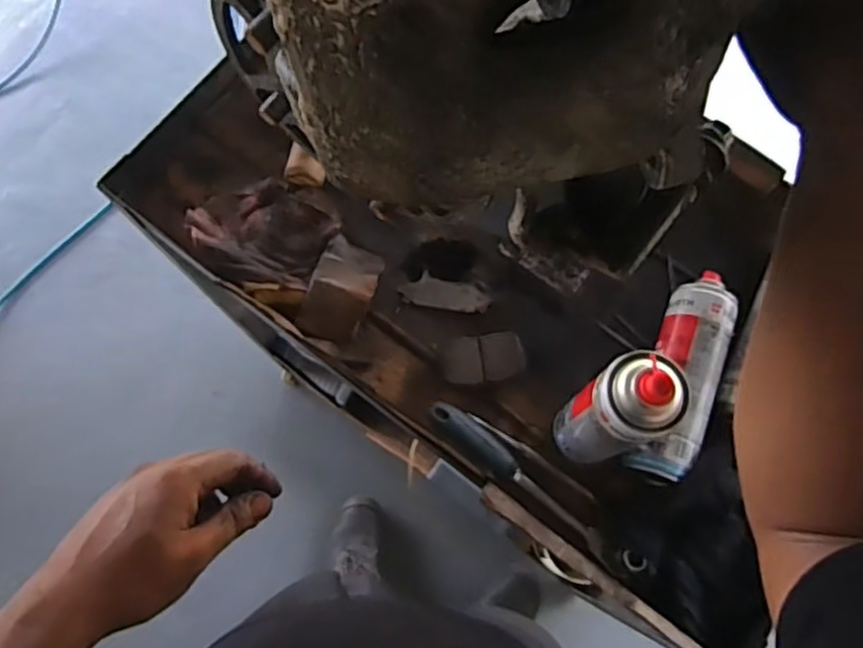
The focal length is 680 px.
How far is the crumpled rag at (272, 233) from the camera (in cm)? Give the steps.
Edge pixels: (185, 226), (340, 226)
Real size parallel to the image plane ≈ 16.9 cm
Size in the image = 340 - 185 = 155 px
Depth = focal length · real size / size in the image = 680 · 16.9 / 155 = 74.1 cm
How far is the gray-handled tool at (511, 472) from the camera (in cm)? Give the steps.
Edge pixels: (434, 403), (599, 553)
Real size parallel to the image plane ≈ 21.6 cm
Size in the image = √((599 - 434)² + (553 - 403)²) = 223 px
Depth = focal length · real size / size in the image = 680 · 21.6 / 223 = 65.9 cm
